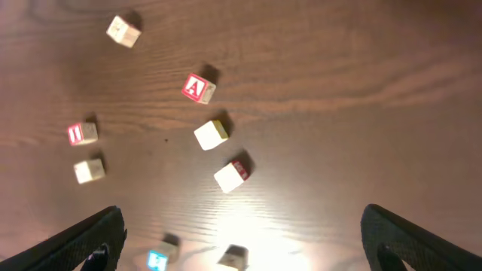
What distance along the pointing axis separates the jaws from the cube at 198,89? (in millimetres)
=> about 250 mm
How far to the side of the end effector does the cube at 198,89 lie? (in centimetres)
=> 5.6 cm to the left
